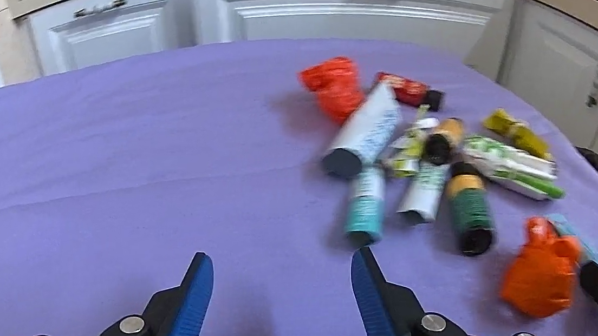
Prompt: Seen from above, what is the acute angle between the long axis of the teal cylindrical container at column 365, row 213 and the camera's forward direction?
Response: Roughly 14°.

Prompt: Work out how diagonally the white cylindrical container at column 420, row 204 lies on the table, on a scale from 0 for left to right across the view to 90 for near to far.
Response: Roughly 60°.

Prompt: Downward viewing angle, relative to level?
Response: Roughly 39°.

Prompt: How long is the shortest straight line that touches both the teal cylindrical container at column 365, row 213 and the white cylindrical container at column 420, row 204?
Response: Roughly 0.9 centimeters.

